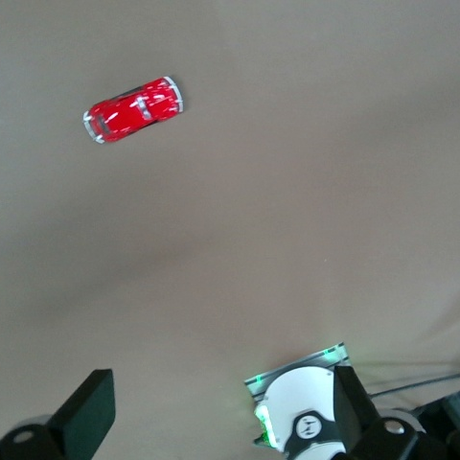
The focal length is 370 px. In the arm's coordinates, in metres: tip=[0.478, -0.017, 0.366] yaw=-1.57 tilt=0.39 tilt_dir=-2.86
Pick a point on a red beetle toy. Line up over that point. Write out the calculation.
Red beetle toy: pixel (155, 101)
Where the gripper would land: (208, 157)
Offset right in the picture ≈ -0.057 m
Offset up in the picture ≈ 0.077 m
Picture right, in the arm's axes = (cos(yaw), sin(yaw)) = (cos(-1.57), sin(-1.57)) = (0.001, -1.000)
Picture up, in the arm's axes = (-sin(yaw), cos(yaw)) = (1.000, 0.001)
Move = offset right × picture right + offset up × picture up = -0.057 × (0.001, -1.000) + 0.077 × (1.000, 0.001) = (0.077, 0.057) m
Target = tip + move = (0.478, -0.017) + (0.077, 0.057) = (0.555, 0.040) m
Length of the move = √(0.077² + 0.057²) = 0.096 m
Lined up before the move (within 0.02 m)? 0.096 ≥ 0.02, so no
